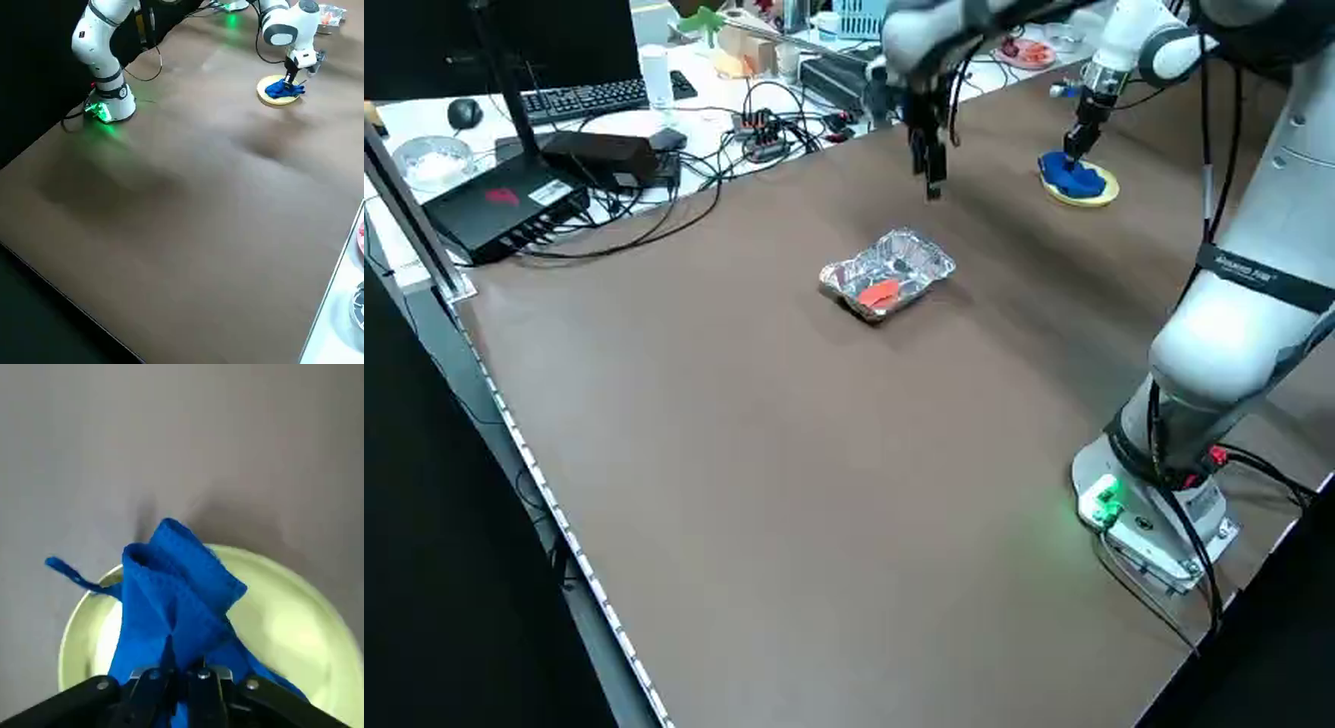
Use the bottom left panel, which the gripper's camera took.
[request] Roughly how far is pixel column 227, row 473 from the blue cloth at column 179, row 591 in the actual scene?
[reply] My estimate is 7.9 centimeters.
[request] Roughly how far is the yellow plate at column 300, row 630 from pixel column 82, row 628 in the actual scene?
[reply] My estimate is 13.9 centimeters.
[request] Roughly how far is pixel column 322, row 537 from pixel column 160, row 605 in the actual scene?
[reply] My estimate is 10.0 centimeters.
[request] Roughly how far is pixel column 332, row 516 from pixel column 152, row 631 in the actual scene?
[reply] My estimate is 11.6 centimeters.
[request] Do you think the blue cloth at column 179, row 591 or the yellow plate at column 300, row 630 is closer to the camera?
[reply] Going with the blue cloth.
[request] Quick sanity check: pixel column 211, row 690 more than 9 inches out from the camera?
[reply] No
